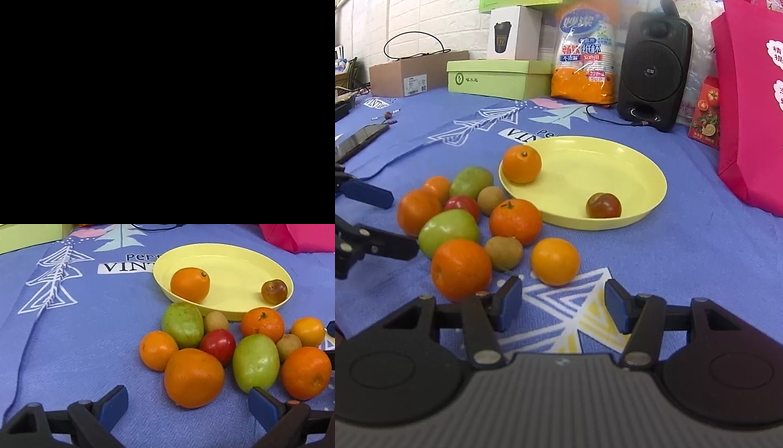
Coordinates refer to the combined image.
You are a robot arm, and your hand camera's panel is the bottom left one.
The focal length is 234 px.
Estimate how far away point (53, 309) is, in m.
0.23
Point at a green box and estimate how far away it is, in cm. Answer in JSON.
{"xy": [13, 228], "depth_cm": 34.0}
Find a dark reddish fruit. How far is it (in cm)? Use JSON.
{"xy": [274, 290], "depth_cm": 25.7}
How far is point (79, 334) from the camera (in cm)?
20.9
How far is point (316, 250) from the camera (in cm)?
44.2
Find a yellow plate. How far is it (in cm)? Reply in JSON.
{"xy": [244, 265], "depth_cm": 35.3}
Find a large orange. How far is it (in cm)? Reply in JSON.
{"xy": [193, 377], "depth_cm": 15.1}
